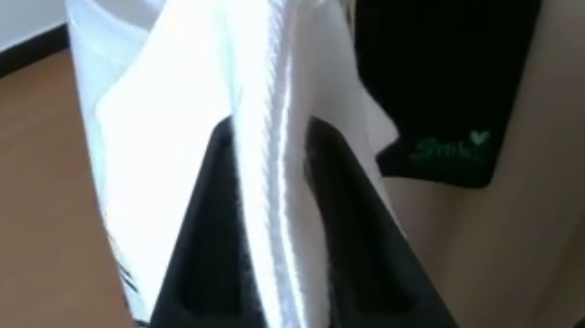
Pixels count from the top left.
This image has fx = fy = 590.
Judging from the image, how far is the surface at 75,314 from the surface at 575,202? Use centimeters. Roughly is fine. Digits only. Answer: 103
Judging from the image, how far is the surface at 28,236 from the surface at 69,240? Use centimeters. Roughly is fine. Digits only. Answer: 11
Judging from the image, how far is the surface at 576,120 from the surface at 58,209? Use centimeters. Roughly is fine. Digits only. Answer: 123
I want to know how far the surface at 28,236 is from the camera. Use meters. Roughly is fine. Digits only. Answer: 1.42
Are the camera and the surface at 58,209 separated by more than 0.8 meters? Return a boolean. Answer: True
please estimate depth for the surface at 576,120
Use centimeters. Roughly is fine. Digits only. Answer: 72
